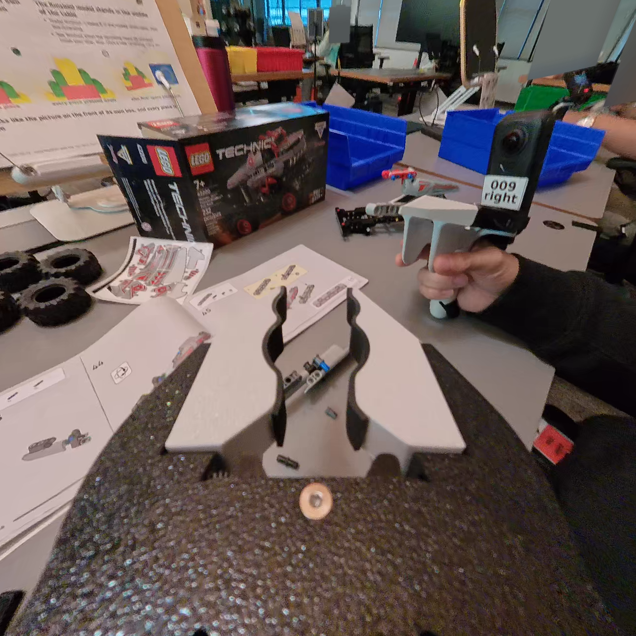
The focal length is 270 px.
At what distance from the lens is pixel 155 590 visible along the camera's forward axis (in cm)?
4.0

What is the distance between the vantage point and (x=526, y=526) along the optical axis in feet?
0.164

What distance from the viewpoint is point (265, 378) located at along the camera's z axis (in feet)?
0.266

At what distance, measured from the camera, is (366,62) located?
12.406ft

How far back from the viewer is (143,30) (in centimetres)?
35.5

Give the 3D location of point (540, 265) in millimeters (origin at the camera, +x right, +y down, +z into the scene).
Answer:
(212, -50, 254)

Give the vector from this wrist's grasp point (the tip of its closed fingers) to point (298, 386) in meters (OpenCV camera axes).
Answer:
(-0.017, 0.072, 0.072)

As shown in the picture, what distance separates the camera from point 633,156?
74.7 centimetres

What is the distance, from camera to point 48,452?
197mm

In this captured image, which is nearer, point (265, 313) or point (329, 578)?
point (329, 578)

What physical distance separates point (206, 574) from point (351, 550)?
23 mm

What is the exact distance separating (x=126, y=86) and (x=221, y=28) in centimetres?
232.8

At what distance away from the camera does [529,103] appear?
1.174 m

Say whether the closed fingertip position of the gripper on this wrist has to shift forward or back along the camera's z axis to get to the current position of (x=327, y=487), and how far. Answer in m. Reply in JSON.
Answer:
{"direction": "back", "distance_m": 0.101}

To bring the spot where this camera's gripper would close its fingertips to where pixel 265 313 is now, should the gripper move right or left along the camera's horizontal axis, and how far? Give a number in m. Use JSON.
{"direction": "left", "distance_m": 0.022}

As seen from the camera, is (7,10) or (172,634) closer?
(172,634)

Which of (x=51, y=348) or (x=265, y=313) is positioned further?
(x=51, y=348)

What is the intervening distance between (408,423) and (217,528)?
4.7 centimetres

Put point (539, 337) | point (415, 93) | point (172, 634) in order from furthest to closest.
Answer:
point (415, 93) → point (539, 337) → point (172, 634)

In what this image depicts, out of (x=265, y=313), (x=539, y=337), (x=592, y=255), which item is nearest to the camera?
(x=265, y=313)

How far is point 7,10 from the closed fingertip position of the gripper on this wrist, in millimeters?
468

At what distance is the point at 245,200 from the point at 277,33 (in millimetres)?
6210

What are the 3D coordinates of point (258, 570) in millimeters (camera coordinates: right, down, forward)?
(-9, 40, 42)

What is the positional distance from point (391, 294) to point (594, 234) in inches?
17.00

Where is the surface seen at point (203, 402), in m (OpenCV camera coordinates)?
(-0.032, 0.023, 0.073)

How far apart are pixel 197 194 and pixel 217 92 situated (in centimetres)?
34.1

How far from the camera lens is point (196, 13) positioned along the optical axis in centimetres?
432.7
